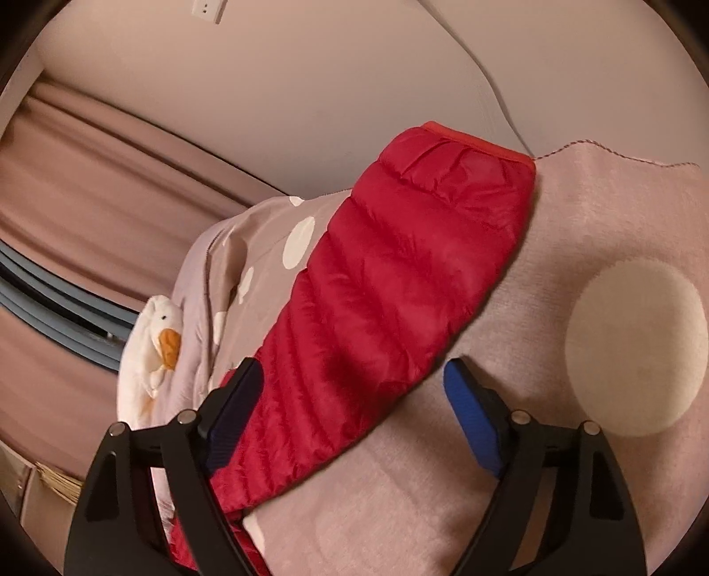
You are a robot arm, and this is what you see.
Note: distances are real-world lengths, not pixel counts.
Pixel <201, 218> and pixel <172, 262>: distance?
269 mm

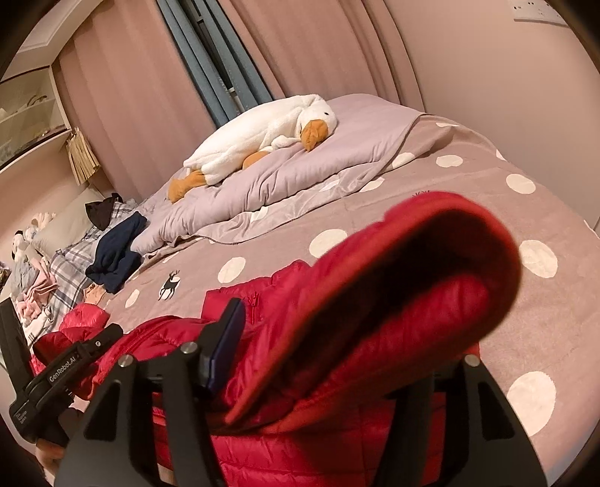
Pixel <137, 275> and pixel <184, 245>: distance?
243 mm

